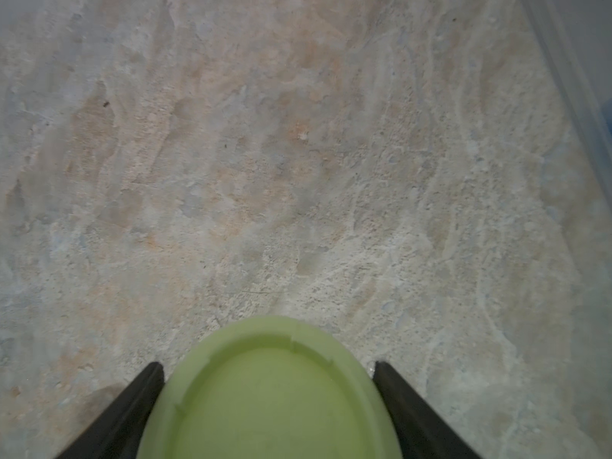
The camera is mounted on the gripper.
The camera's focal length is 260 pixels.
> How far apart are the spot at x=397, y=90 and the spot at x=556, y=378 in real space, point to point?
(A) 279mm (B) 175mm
B
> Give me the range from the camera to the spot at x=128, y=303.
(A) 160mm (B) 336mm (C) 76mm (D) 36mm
A
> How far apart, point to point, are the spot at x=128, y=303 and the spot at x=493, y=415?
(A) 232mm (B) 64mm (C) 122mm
A
